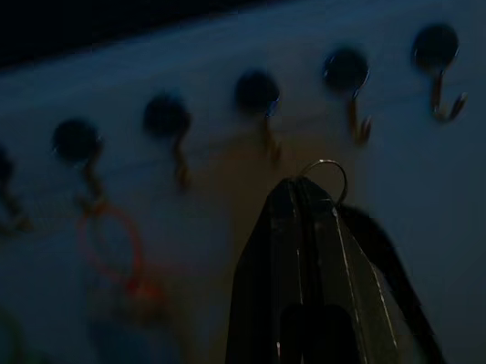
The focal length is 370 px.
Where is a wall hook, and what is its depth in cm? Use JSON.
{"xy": [436, 46], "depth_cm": 16.0}
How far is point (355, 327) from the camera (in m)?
0.07
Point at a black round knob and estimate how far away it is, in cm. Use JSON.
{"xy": [76, 138], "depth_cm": 15.8}
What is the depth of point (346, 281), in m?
0.07
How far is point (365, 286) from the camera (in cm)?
7.2
